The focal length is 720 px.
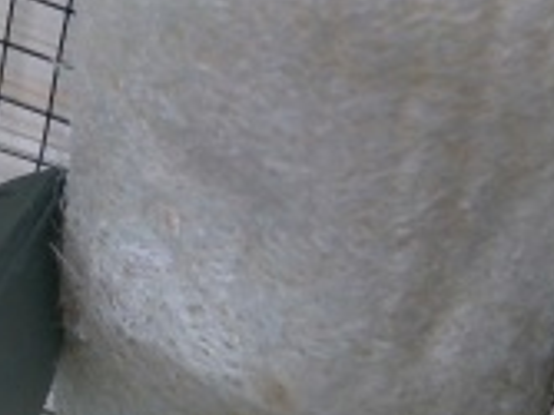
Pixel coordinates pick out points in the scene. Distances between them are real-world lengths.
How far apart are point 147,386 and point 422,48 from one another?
0.045 metres

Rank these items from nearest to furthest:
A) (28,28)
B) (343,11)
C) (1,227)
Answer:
(343,11) < (1,227) < (28,28)

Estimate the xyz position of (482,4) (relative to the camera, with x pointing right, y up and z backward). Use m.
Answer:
(0.017, 0.017, -0.061)

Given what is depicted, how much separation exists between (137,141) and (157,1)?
1.4 centimetres

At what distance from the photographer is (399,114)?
0.209 ft

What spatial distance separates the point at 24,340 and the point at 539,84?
0.059 m

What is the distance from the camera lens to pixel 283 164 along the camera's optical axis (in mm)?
66

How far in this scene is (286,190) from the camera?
0.219ft

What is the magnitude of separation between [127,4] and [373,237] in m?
0.031

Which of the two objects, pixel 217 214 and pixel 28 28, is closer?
pixel 217 214

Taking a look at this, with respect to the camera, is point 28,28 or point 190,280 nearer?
point 190,280

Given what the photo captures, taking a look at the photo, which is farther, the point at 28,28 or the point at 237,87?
the point at 28,28

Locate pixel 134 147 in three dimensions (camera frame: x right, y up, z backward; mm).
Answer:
(-14, 6, -70)

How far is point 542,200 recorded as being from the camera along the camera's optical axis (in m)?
0.073

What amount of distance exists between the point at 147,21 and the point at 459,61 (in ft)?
0.092

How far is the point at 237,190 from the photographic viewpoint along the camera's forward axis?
0.223ft

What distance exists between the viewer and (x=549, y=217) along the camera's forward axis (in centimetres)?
7.4

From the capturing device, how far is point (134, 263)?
2.93 inches

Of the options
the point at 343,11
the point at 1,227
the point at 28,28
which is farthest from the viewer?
the point at 28,28

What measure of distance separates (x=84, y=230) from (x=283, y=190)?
0.080 ft

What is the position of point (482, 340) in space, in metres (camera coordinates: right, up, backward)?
(0.021, -0.014, -0.076)

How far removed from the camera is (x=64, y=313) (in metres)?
0.085

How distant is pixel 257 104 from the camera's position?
2.53 inches
